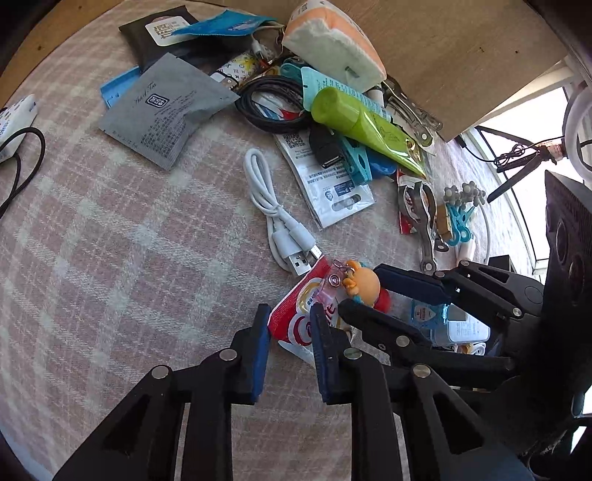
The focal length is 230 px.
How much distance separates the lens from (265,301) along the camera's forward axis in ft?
0.41

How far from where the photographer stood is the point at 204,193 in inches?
4.74

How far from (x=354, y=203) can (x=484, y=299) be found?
0.11 meters

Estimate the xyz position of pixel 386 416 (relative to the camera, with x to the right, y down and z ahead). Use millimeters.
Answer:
(26, 46, 47)

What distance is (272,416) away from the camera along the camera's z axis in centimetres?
11.6

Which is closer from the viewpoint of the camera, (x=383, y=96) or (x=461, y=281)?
(x=461, y=281)

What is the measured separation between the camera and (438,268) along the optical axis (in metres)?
0.20

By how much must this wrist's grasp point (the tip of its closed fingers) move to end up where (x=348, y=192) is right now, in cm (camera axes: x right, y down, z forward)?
(3.9, -7.5, 2.2)

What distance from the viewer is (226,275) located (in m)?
0.12

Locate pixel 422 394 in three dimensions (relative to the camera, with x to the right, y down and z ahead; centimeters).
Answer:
(4.1, 4.5, 5.3)

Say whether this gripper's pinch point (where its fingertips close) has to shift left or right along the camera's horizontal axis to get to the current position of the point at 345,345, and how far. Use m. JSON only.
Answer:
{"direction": "right", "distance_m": 0.022}

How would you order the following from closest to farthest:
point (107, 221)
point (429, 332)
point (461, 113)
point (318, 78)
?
point (107, 221), point (318, 78), point (429, 332), point (461, 113)

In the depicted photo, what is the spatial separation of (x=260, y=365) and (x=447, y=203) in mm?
250

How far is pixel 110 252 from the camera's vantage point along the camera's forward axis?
0.311ft

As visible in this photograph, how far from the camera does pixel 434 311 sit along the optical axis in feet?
0.49

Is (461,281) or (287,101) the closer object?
(461,281)

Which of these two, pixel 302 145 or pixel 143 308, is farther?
pixel 302 145

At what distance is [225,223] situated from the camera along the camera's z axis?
0.403ft

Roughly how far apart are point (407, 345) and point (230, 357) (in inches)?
3.09

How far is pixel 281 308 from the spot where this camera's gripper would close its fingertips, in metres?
0.02

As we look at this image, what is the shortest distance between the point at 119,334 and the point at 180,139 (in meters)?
0.12

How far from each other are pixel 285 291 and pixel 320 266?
25 millimetres

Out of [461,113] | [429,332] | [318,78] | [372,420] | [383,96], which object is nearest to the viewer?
[372,420]

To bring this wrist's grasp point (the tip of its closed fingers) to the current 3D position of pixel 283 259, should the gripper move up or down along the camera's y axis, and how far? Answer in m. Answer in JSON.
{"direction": "up", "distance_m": 0.030}

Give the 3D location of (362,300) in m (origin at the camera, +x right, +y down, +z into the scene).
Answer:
(0.042, 0.030, 0.132)

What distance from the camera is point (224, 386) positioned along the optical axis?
61 mm

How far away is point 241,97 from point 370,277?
14.5cm
